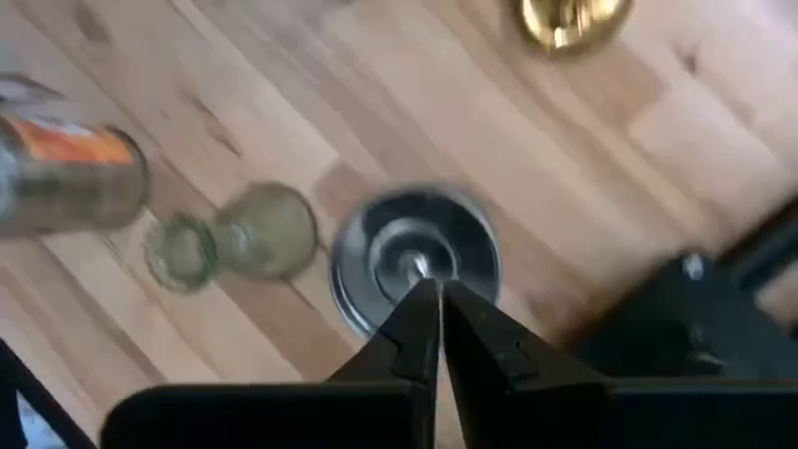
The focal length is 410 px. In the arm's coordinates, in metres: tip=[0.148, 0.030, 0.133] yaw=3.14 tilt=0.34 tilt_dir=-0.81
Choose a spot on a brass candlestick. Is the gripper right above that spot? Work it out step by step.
Brass candlestick: at (569, 25)
Going straight down, the gripper lands at: (479, 230)
Gap right in the image ≈ 0.047 m
Gap up in the image ≈ 0.117 m
Image right, in the arm's axes = (cos(yaw), sin(yaw)) = (cos(3.14), sin(3.14)) = (-1.000, 0.002)
Image up, in the arm's axes = (-sin(yaw), cos(yaw)) = (-0.002, -1.000)
Move = gap right × image right + gap up × image up = 0.047 × (-1.000, 0.002) + 0.117 × (-0.002, -1.000) = (-0.047, -0.117) m
New position = tip + move = (0.148, 0.030) + (-0.047, -0.117) = (0.101, -0.087) m
Length of the move = √((-0.047)² + (-0.117)²) = 0.126 m
Lined up (within 0.02 m)? 0.126 ≥ 0.02, so no
